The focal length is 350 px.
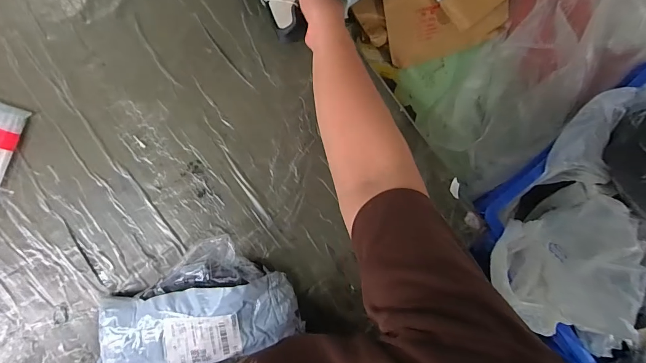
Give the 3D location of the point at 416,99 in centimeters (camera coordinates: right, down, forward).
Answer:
(17.0, -15.2, 66.1)

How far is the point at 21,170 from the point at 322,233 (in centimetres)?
46.7

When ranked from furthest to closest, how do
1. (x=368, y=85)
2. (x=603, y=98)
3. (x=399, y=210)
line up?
(x=603, y=98)
(x=368, y=85)
(x=399, y=210)

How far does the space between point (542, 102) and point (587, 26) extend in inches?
5.79

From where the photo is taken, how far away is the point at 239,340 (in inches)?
19.88

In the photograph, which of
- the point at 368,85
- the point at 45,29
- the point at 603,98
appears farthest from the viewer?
the point at 603,98

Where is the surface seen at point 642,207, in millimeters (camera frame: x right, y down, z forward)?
(529, 43, 622)

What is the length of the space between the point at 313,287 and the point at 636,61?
0.699 metres

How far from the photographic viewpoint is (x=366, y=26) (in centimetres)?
59.0

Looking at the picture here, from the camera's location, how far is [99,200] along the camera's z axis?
0.524 metres

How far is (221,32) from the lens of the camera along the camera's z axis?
550 millimetres

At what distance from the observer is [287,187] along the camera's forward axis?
22.44 inches

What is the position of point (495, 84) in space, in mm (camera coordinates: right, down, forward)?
(322, -183, 680)

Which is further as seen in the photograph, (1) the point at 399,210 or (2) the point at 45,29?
(2) the point at 45,29

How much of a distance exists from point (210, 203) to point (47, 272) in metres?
0.257

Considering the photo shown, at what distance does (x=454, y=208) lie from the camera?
2.029 ft

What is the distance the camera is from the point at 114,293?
1.726 ft

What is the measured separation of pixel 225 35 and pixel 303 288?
0.426 m

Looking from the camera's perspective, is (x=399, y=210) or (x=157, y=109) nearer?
(x=399, y=210)

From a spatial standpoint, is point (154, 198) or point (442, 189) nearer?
point (154, 198)

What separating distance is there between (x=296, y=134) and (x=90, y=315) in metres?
0.422

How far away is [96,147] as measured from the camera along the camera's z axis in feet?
1.706

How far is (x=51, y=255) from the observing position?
19.97 inches
